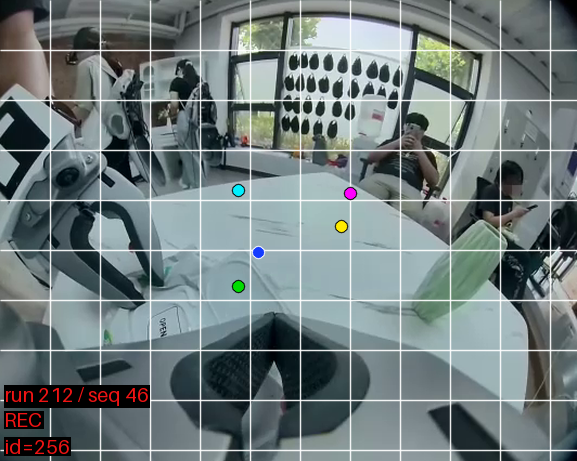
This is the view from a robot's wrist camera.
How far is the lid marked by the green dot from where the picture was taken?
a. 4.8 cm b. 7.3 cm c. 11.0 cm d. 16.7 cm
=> d
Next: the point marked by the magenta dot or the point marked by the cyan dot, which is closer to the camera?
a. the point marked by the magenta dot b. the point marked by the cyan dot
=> b
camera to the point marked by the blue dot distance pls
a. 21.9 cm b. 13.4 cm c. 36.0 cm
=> a
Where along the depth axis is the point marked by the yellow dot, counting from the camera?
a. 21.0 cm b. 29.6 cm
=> b
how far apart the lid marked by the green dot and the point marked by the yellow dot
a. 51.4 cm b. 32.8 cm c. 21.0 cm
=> c
